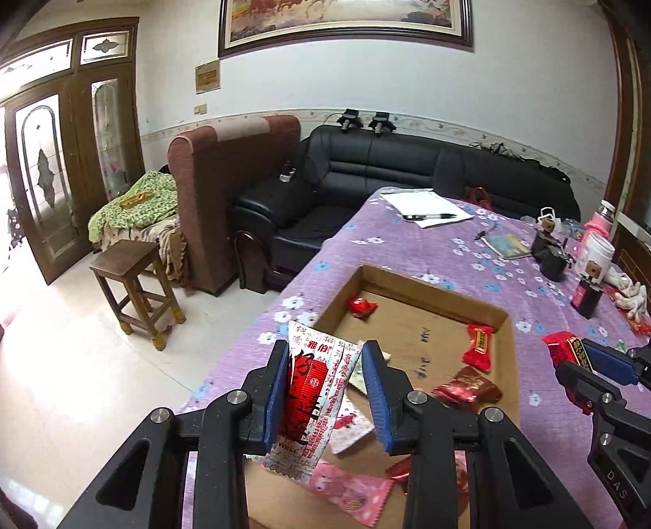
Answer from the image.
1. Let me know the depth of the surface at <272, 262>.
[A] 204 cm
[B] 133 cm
B
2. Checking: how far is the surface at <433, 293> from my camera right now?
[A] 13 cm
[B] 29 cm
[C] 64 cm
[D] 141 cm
B
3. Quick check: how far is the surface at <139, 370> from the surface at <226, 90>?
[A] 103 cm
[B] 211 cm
B
